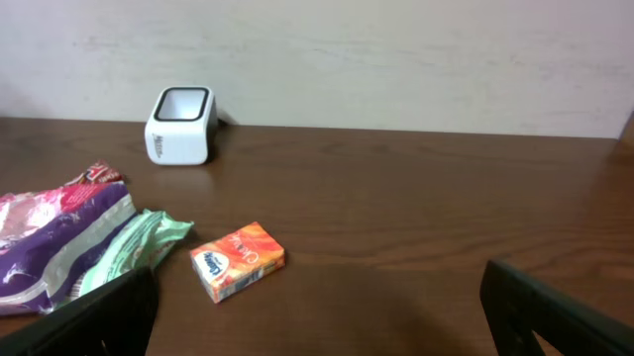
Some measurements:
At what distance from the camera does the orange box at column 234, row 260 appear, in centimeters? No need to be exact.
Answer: About 29 cm
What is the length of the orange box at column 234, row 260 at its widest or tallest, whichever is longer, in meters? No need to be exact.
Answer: About 0.07 m
